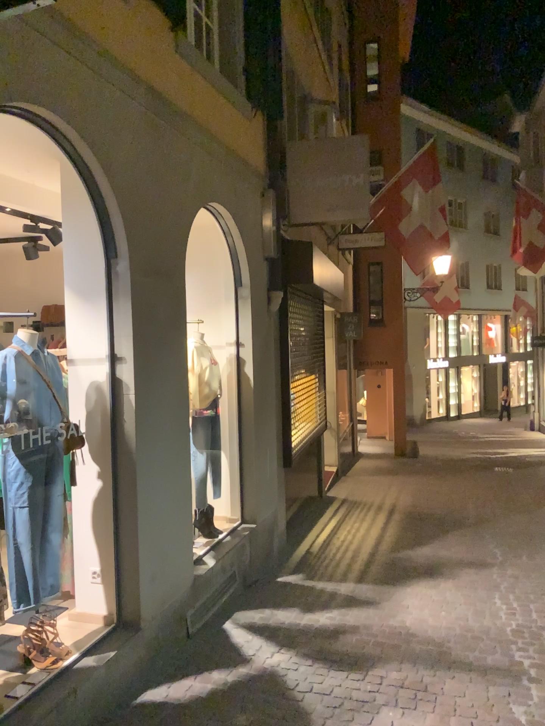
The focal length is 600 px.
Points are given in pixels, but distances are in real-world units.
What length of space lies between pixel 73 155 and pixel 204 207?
148 centimetres

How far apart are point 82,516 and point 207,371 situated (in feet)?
5.94

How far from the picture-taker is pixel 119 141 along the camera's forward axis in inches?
127

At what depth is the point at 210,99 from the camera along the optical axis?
177 inches

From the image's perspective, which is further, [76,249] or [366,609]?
[366,609]

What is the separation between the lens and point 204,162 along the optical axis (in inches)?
169

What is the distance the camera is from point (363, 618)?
4125 mm

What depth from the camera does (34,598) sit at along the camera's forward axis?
293 centimetres

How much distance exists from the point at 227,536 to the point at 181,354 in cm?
180

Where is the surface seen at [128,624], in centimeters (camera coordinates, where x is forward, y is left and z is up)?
(333, 79, -148)

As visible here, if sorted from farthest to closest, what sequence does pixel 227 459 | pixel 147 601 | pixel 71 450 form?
pixel 227 459, pixel 147 601, pixel 71 450

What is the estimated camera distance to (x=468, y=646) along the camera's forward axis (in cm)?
375

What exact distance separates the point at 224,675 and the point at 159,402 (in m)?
1.53

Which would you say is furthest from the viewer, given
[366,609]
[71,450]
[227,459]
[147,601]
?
[227,459]

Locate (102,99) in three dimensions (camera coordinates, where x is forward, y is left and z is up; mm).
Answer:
(3045, 853, 1291)

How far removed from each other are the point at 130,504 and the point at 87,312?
1.11 metres

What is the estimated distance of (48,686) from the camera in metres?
2.74

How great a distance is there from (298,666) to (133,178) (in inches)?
114

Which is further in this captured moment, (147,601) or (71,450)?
(147,601)

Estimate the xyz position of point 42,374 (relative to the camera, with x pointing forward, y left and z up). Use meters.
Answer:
(2.96, 1.12, -0.09)

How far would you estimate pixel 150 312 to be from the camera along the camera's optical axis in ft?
11.4

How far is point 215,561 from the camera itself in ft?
14.6
